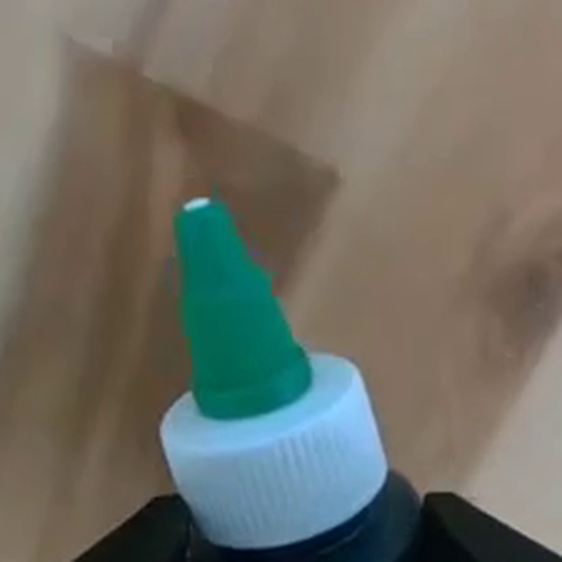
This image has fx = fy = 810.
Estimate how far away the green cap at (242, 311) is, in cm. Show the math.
Actual size ≈ 2.4 cm
Opposite edges: (228, 213), (257, 416)
Size in pixels = sqrt((257 - 228)^2 + (416 - 213)^2) = 205 px
Depth = focal length * actual size / size in pixels = 810 * 2.4 / 205 = 9.5 cm
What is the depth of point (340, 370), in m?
0.101
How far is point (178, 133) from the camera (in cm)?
10.9
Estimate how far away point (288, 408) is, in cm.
9.7
